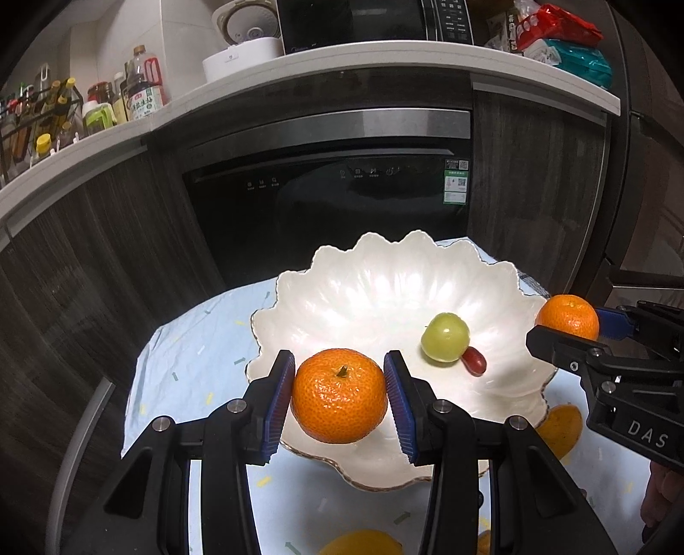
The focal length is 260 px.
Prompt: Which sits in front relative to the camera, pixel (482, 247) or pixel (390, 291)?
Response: pixel (390, 291)

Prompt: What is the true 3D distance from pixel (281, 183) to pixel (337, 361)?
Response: approximately 44.1 cm

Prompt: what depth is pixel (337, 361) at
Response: approximately 11.3 cm

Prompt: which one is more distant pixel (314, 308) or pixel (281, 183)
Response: pixel (281, 183)

